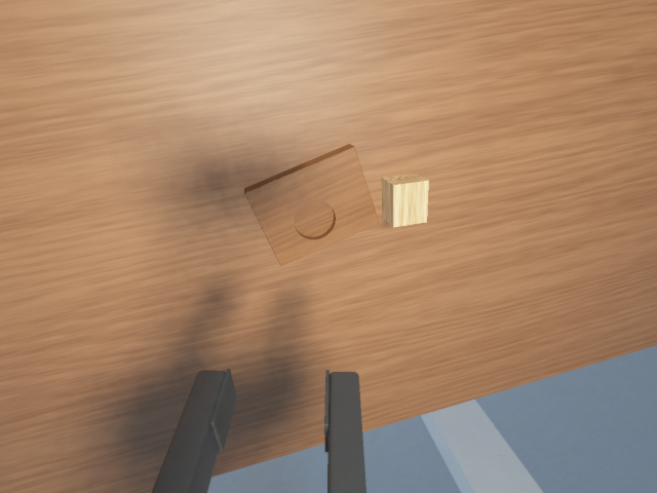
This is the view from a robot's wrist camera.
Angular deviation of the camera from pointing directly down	27°
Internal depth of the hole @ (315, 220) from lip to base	0.6 cm
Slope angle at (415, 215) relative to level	0°
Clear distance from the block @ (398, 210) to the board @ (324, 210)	0.7 cm
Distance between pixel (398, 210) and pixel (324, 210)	5.5 cm
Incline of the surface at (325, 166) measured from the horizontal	1°
